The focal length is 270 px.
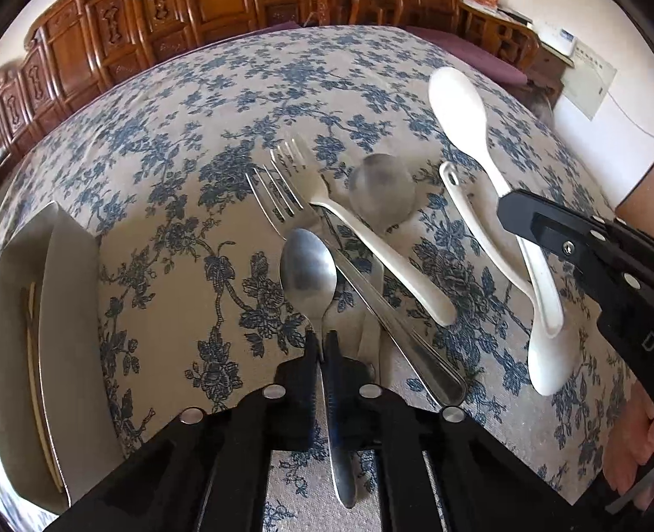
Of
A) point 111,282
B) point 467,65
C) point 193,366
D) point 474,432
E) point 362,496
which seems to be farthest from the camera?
point 467,65

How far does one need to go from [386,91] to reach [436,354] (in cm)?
26.5

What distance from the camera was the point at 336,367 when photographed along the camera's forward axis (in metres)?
0.093

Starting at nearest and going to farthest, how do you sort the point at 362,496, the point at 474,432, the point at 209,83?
the point at 474,432 < the point at 362,496 < the point at 209,83

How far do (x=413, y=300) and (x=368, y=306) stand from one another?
0.026m

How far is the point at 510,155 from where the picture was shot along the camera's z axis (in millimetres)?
203

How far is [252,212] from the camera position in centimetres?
16.4

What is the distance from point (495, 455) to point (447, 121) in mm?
137

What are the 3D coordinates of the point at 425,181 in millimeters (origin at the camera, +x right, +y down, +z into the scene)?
(72, -62, 179)

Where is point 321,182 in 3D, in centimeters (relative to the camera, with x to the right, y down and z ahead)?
(-0.4, -5.6, 17.1)

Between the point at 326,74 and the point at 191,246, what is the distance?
260 mm

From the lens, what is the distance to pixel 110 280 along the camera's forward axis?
0.468 feet

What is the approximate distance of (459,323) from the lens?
0.434 ft

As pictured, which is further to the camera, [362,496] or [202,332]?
[202,332]

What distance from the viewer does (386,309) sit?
132 mm

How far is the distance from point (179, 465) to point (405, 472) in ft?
0.178

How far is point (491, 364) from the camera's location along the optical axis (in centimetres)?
12.1

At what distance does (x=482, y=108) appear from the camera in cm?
9.3

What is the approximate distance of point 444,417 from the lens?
0.210 feet

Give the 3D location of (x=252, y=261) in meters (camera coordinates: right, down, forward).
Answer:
(-0.043, -0.003, 0.149)

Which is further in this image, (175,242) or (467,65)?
(467,65)

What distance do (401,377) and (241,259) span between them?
4.31 inches

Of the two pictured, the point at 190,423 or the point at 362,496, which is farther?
the point at 362,496
